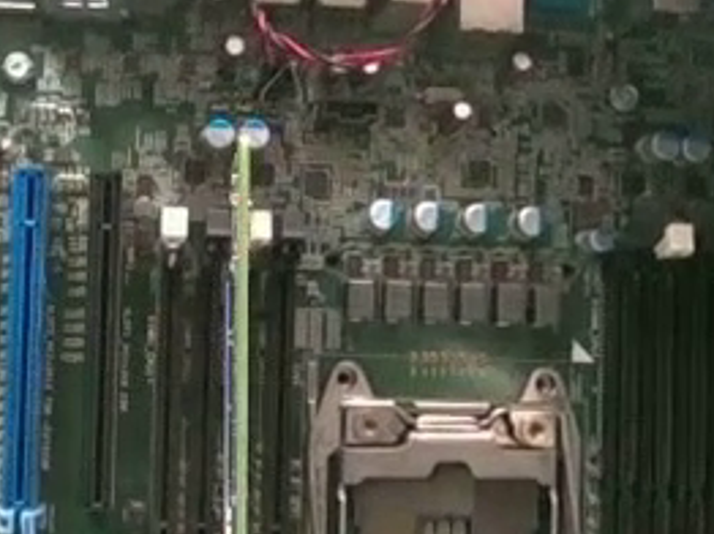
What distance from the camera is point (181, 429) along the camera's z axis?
0.29m

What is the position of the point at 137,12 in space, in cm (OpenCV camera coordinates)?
(-6.0, -7.0, 29.1)

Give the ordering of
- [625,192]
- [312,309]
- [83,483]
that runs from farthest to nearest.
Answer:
[625,192] > [312,309] > [83,483]

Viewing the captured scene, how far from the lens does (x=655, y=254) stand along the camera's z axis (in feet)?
1.02

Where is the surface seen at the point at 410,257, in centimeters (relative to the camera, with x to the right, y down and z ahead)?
(1.4, -0.2, 30.7)

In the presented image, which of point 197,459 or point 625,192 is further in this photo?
point 625,192

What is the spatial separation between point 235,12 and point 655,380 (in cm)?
15.7

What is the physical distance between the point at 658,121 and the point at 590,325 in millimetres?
63

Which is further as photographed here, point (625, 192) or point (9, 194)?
point (625, 192)

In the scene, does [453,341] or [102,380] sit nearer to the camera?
[102,380]

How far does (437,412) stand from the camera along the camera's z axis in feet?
0.99

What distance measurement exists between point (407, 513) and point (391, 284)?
0.06 m

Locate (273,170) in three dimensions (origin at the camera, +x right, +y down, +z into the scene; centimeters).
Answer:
(-2.4, -2.7, 30.1)

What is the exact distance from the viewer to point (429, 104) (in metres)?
0.31

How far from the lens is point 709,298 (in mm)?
322

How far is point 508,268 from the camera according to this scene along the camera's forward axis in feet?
1.03

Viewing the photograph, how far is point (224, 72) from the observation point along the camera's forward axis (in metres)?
0.30

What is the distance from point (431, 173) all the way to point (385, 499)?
92 millimetres

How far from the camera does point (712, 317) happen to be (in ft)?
1.06

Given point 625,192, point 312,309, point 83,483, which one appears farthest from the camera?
point 625,192

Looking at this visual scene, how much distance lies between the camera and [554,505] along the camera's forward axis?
30.3 centimetres

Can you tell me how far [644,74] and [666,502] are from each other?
122 millimetres

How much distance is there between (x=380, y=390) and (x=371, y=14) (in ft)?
0.34
